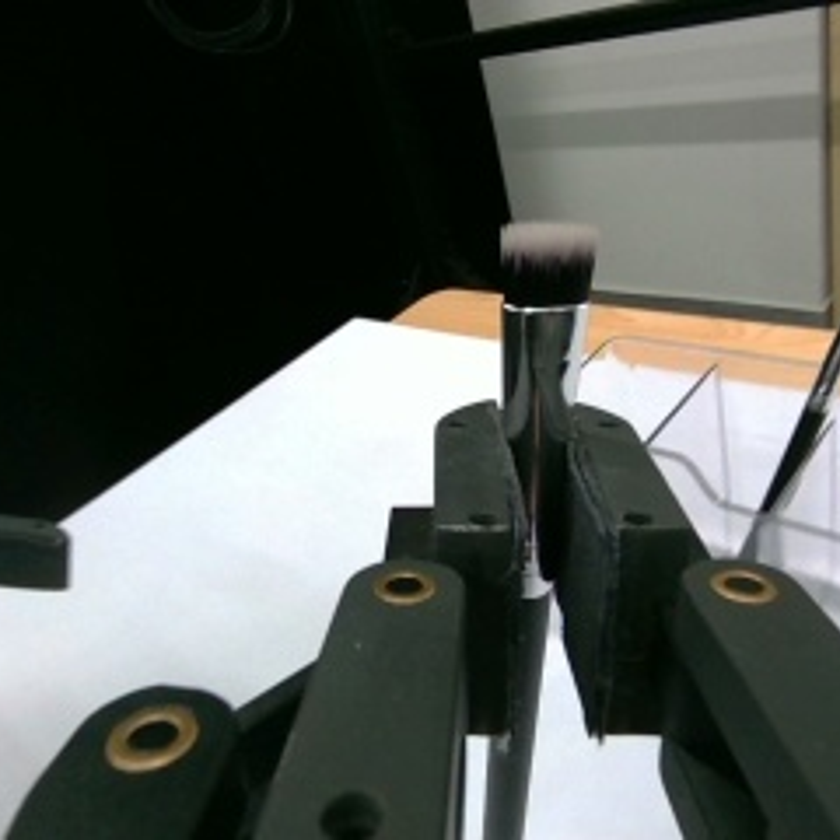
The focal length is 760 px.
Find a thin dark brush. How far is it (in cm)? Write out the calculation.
Pixel: (547, 246)
Endpoints: (502, 264), (593, 264)
Size in pixels = 593 - 502 = 91 px
Physical size ~ 1.1 cm
Depth = focal length * physical size / size in pixels = 760 * 1.1 / 91 = 9.2 cm
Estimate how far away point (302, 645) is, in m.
0.347
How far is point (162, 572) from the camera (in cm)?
41.8
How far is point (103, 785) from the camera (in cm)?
5.1
